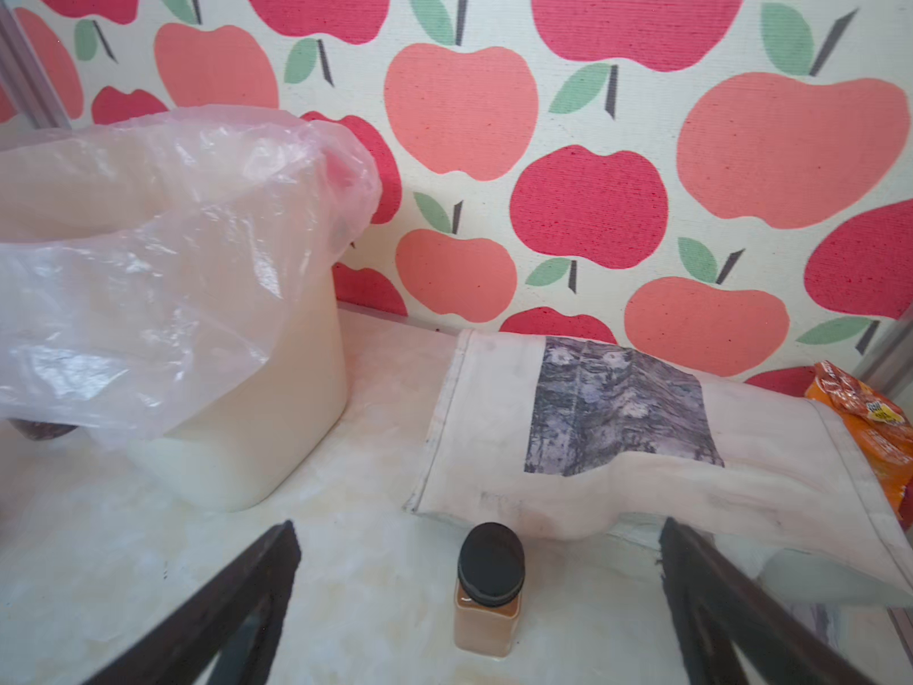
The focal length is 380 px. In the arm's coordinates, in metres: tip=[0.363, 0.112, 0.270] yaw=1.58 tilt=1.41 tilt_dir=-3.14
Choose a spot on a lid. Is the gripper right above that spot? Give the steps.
Lid: pixel (491, 557)
Where the gripper would land: below the image
Error right in the image ≈ 0.014 m
Error up in the image ≈ 0.070 m
Image right, in the arm's axes = (cos(yaw), sin(yaw)) = (cos(1.58), sin(1.58)) = (-0.009, 1.000)
Image up, in the arm's axes = (-sin(yaw), cos(yaw)) = (-1.000, -0.009)
Move = error right × image right + error up × image up = 0.014 × (-0.009, 1.000) + 0.070 × (-1.000, -0.009) = (-0.070, 0.013) m
Target = tip + move = (0.363, 0.112) + (-0.070, 0.013) = (0.293, 0.125) m
Distance to move = √((-0.070)² + 0.013²) = 0.071 m
Lined up (within 0.02 m)? 0.071 ≥ 0.02, so no
